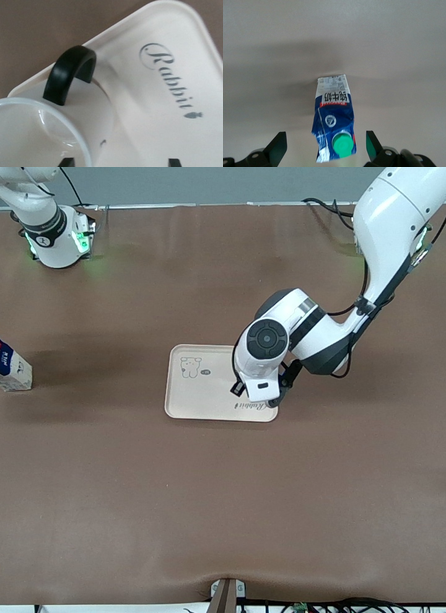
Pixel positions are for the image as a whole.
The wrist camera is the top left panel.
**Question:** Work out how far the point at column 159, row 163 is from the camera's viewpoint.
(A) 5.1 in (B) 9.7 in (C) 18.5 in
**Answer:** B

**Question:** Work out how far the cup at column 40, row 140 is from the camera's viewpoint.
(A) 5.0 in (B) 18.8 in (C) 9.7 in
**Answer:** C

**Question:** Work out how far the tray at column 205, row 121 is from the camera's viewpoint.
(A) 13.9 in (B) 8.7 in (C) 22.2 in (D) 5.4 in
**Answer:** B

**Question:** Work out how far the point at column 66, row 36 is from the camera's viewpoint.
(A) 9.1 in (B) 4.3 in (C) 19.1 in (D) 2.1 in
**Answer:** A

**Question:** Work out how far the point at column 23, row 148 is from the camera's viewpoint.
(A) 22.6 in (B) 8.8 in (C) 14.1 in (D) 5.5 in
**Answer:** B

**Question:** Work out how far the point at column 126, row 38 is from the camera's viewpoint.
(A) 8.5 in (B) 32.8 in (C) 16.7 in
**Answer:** A

